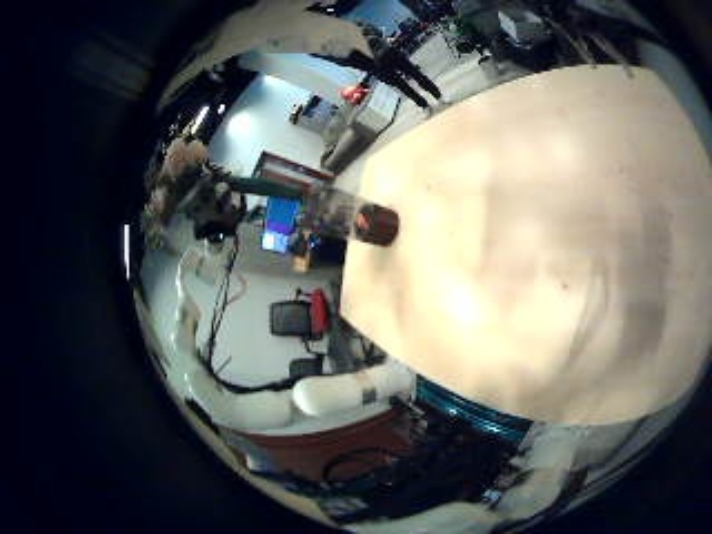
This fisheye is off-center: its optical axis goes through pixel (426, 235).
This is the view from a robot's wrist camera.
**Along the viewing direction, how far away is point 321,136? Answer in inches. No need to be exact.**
Looks like 129 inches.

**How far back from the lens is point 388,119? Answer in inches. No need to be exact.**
It's 89 inches away.

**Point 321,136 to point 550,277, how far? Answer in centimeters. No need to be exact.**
It comes to 485 centimeters.

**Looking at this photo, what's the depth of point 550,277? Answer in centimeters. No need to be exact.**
Maybe 21 centimeters.

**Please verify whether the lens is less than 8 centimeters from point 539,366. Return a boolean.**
False

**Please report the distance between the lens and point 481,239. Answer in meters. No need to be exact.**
About 0.31 meters from the camera.

